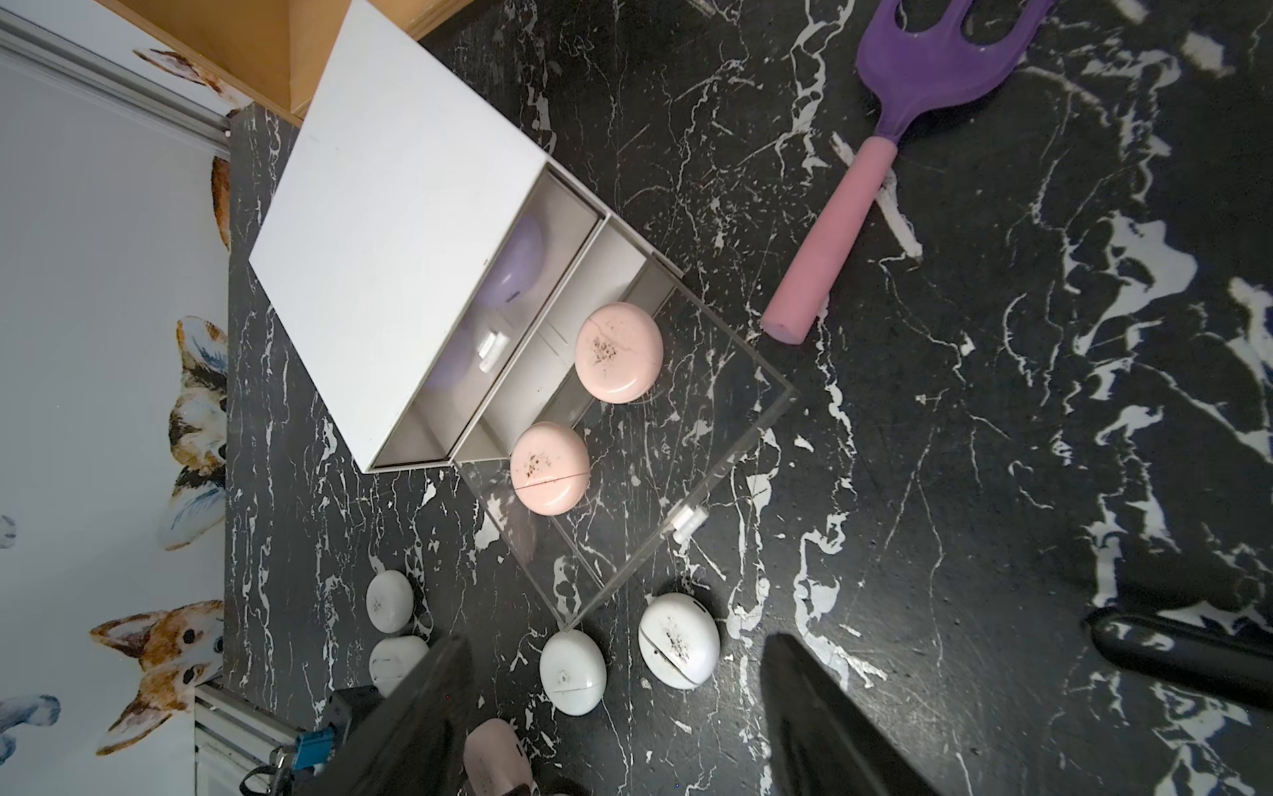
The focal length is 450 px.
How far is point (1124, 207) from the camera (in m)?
0.194
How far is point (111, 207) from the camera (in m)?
0.552
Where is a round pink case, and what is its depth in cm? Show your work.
Position in the image: (620, 338)
Opposite edges: (576, 346), (662, 359)
Size in the image = sqrt((662 - 576)^2 + (359 - 346)^2) = 87 px
True size ≈ 4.6 cm
Depth = focal length * true size / size in the image = 450 * 4.6 / 87 = 23.8 cm
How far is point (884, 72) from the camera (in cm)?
23.0
